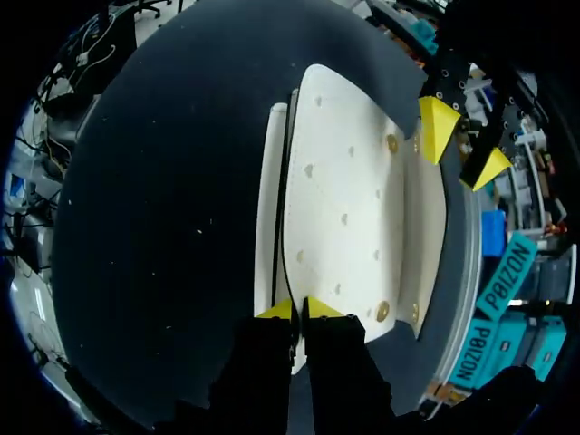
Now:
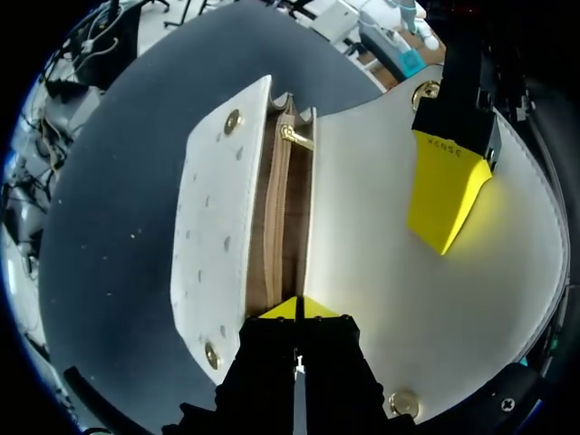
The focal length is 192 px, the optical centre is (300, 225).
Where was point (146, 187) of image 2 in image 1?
[213, 155]
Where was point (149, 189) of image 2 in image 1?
[220, 159]
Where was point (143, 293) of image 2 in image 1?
[227, 314]
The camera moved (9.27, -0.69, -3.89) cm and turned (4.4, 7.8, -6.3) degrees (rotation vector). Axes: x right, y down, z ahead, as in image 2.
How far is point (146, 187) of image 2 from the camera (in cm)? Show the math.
In image 1: (213, 155)
Lens distortion: too large to triangulate
Depth by eye ≈ 15.5 cm
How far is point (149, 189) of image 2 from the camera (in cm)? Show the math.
In image 1: (220, 159)
Lens distortion: too large to triangulate
Depth by eye ≈ 15.8 cm
